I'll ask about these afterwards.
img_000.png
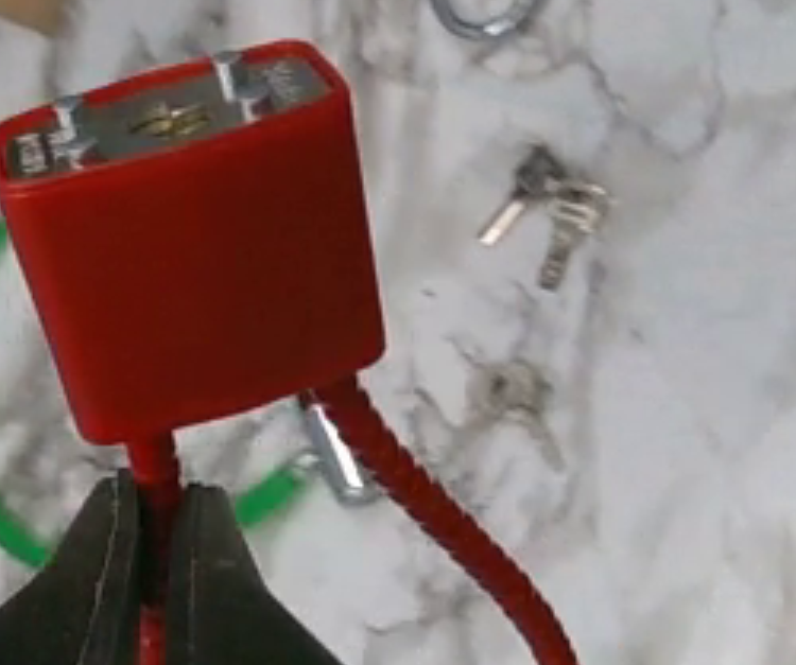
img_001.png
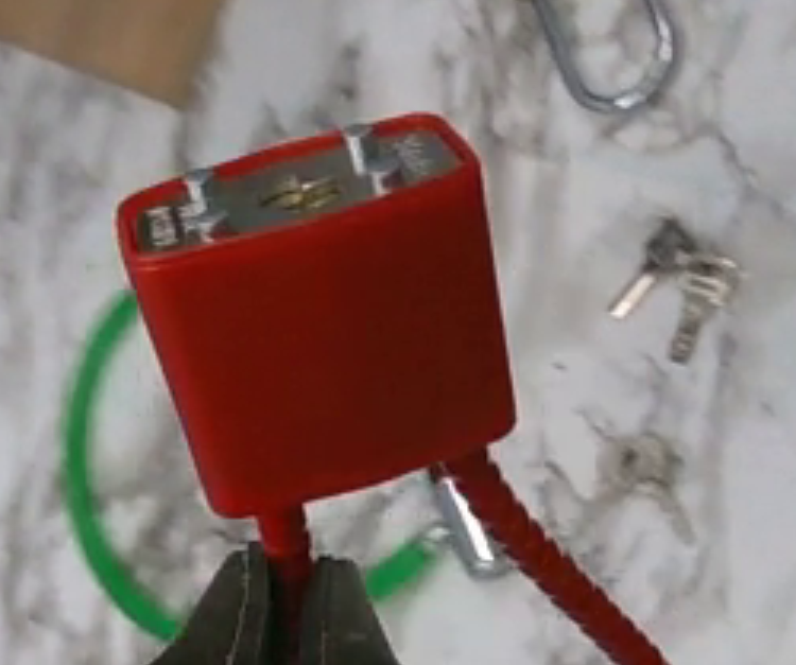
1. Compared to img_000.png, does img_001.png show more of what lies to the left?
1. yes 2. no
1. yes
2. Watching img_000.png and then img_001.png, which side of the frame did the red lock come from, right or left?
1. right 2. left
2. left
